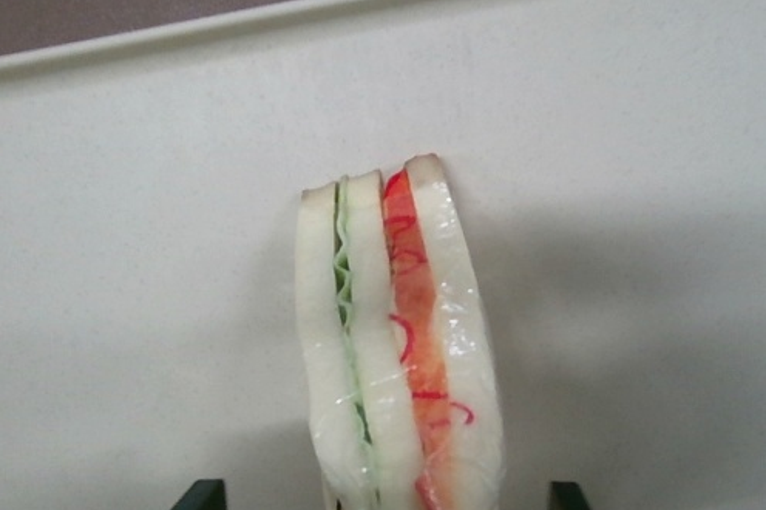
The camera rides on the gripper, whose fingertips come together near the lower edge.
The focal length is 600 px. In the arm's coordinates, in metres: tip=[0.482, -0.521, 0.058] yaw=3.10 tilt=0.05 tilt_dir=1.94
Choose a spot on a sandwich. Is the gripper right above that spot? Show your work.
Sandwich: pixel (403, 390)
Going straight down, the gripper lands at: (392, 495)
Offset right in the picture ≈ 0.005 m
Offset up in the picture ≈ 0.034 m
Picture right, in the arm's axes = (cos(yaw), sin(yaw)) = (cos(3.10), sin(3.10)) = (-0.999, 0.042)
Picture up, in the arm's axes = (-sin(yaw), cos(yaw)) = (-0.042, -0.999)
Move = offset right × picture right + offset up × picture up = 0.005 × (-0.999, 0.042) + 0.034 × (-0.042, -0.999) = (-0.006, -0.034) m
Goal = tip + move = (0.482, -0.521) + (-0.006, -0.034) = (0.476, -0.555) m
Length of the move = √((-0.006)² + (-0.034)²) = 0.035 m
Lined up (within 0.02 m)? 0.035 ≥ 0.02, so no
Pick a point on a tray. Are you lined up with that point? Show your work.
Tray: pixel (680, 234)
Going straight down, the gripper lands at: (392, 495)
Offset right in the picture ≈ 0.097 m
Offset up in the picture ≈ 0.065 m
Picture right, in the arm's axes = (cos(yaw), sin(yaw)) = (cos(3.10), sin(3.10)) = (-0.999, 0.042)
Picture up, in the arm's axes = (-sin(yaw), cos(yaw)) = (-0.042, -0.999)
Move = offset right × picture right + offset up × picture up = 0.097 × (-0.999, 0.042) + 0.065 × (-0.042, -0.999) = (-0.100, -0.061) m
Goal = tip + move = (0.482, -0.521) + (-0.100, -0.061) = (0.382, -0.582) m
Length of the move = √((-0.100)² + (-0.061)²) = 0.117 m
Lined up (within 0.02 m)? 0.117 ≥ 0.02, so no
